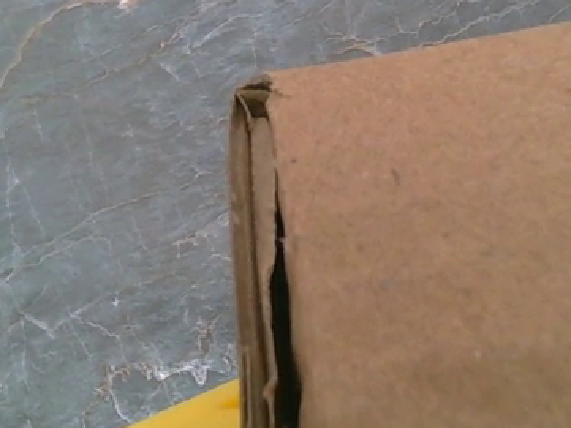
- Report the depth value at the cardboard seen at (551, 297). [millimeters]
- About 53 millimeters.
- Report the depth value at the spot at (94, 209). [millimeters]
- About 242 millimeters.
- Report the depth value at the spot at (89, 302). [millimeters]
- About 230 millimeters.
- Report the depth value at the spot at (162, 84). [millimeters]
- About 257 millimeters.
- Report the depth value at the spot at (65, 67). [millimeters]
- About 268 millimeters.
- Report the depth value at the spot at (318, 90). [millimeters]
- About 69 millimeters.
